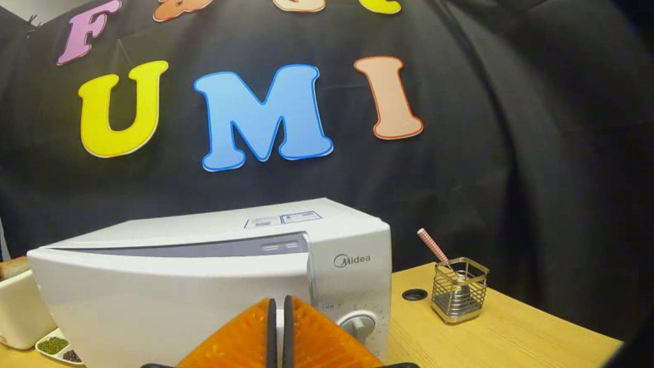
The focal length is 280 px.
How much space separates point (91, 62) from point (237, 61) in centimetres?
51.5

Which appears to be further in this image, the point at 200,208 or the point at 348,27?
the point at 348,27

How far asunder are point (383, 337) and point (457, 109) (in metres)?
0.71

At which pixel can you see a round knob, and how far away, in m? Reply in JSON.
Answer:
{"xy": [360, 324], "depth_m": 0.231}

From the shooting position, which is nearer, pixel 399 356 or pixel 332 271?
pixel 332 271

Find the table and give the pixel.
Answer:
[509,358]

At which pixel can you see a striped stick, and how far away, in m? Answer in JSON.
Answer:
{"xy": [433, 248], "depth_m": 0.456}

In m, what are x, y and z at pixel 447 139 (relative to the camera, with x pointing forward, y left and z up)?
(0.724, -0.342, 0.144)

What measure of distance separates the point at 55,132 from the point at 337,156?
865 mm

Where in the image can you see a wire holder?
[460,289]

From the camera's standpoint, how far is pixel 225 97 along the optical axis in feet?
2.09

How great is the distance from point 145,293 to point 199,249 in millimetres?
87

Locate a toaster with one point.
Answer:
(5,309)

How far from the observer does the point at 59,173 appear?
528 mm

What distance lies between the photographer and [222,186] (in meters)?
0.63

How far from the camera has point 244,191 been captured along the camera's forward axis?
64.2 cm

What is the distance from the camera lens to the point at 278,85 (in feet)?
2.19

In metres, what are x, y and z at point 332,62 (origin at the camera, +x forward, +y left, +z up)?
(0.703, -0.026, 0.386)

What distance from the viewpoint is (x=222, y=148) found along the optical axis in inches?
24.89

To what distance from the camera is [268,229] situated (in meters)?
0.26

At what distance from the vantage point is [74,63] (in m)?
0.54

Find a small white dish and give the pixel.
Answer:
(59, 348)

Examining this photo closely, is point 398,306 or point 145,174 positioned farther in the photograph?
point 145,174
